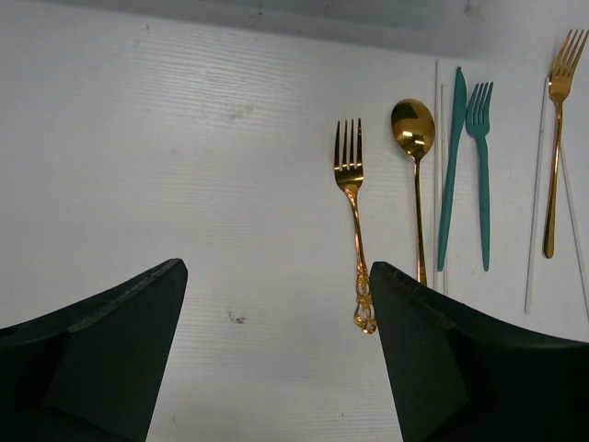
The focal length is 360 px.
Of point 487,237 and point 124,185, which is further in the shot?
point 487,237

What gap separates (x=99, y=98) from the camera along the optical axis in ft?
0.990

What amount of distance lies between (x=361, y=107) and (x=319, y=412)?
11.60 inches

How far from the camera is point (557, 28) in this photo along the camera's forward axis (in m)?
0.332

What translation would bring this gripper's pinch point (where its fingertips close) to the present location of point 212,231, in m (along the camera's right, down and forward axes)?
(-0.065, -0.013, 0.174)

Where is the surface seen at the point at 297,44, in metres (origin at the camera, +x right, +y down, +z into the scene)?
(0.006, -0.159, 0.312)

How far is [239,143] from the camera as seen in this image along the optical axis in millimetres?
317

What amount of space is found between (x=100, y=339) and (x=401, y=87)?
0.320 meters

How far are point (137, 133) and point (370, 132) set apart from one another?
8.08 inches

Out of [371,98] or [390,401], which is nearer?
[371,98]

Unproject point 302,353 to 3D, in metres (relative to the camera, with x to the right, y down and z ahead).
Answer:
(0.011, 0.121, 0.344)

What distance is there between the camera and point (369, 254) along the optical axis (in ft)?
1.115

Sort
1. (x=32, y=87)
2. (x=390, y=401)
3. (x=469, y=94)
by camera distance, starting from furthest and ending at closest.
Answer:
(x=390, y=401) → (x=469, y=94) → (x=32, y=87)

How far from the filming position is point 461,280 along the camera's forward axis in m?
0.352

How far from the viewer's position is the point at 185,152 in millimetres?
313

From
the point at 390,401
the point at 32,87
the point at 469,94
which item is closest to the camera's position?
the point at 32,87

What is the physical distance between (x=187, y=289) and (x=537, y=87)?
379 mm

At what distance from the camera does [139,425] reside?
0.349ft

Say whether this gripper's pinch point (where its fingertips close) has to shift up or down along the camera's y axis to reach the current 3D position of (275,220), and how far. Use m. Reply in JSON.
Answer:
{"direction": "up", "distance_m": 0.023}

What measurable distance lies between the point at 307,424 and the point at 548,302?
27.5cm

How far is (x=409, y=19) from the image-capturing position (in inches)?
12.53

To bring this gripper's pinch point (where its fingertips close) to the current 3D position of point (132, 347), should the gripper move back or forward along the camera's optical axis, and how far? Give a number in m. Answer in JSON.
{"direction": "back", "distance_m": 0.047}

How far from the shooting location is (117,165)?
30.9 cm

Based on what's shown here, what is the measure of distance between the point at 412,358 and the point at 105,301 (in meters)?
0.086

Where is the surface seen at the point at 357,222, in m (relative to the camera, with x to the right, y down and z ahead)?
(0.062, -0.004, 0.333)

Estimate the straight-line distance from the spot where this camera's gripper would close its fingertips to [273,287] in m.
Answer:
0.190

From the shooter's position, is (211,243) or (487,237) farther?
(487,237)
